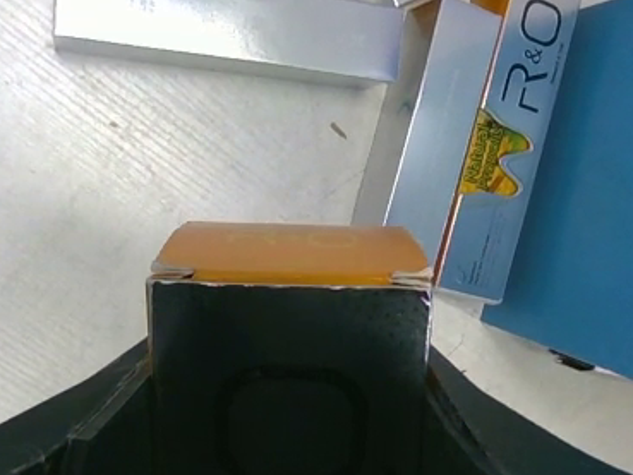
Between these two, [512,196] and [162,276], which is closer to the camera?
[162,276]

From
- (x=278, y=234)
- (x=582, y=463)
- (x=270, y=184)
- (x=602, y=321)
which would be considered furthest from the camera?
(x=270, y=184)

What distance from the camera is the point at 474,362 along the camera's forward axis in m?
0.435

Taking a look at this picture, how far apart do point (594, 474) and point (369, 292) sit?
1.72 inches

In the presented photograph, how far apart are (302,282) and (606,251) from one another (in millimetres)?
282

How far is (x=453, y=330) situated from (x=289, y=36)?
0.210 meters

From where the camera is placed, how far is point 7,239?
0.335 m

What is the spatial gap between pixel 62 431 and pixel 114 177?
0.917ft

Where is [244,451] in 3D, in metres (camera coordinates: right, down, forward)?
(-0.012, 0.036, 0.112)

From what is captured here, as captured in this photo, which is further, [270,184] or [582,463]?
[270,184]

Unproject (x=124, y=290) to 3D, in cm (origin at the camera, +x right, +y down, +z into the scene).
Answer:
(-10.2, 2.8, 35.7)

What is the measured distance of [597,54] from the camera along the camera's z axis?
38.3 cm

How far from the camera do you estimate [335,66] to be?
33.9 centimetres

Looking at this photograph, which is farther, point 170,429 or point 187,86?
point 187,86

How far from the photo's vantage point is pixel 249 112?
1.214ft

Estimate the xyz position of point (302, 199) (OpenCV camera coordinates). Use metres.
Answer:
(-0.008, -0.021, 0.385)

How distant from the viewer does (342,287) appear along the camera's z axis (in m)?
0.106

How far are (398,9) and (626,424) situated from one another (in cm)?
34.1

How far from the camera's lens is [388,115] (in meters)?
0.383

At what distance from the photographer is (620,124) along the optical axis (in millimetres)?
356

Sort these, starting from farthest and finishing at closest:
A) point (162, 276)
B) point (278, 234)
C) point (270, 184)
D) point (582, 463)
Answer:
point (270, 184) > point (278, 234) > point (162, 276) > point (582, 463)

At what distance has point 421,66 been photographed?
0.361 meters

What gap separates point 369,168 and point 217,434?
0.960ft
